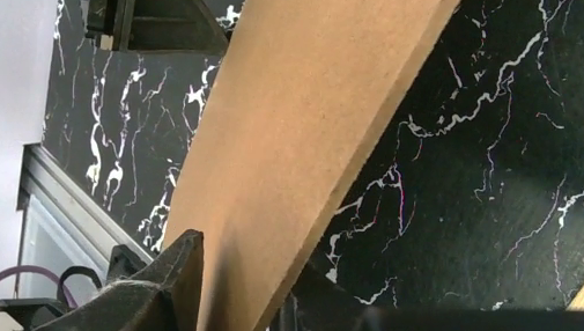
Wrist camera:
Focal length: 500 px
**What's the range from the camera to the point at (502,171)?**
10.1 inches

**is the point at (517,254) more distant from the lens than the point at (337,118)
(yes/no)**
yes

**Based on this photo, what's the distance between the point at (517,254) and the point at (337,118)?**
7.8 inches

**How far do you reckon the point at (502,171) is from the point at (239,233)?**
6.9 inches

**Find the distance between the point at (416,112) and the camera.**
11.2 inches

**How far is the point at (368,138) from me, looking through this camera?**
3.3 inches

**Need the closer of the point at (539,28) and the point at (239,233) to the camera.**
the point at (239,233)

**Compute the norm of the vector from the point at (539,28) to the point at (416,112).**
2.8 inches

